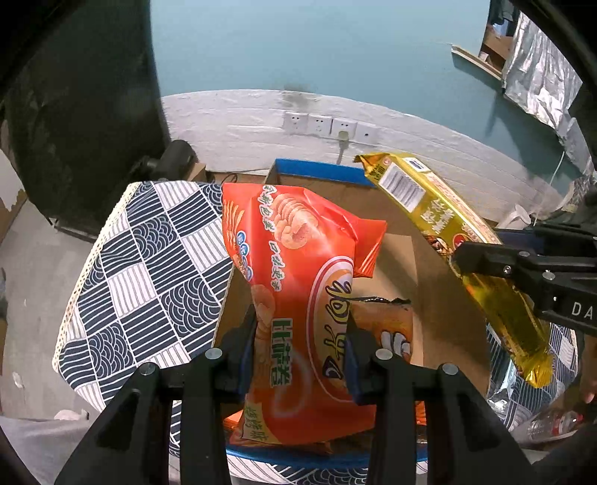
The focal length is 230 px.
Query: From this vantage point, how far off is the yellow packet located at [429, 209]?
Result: Approximately 0.130 m
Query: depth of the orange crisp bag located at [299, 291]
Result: Approximately 0.100 m
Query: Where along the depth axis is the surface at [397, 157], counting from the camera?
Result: Approximately 0.141 m
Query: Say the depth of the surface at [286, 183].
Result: Approximately 0.302 m
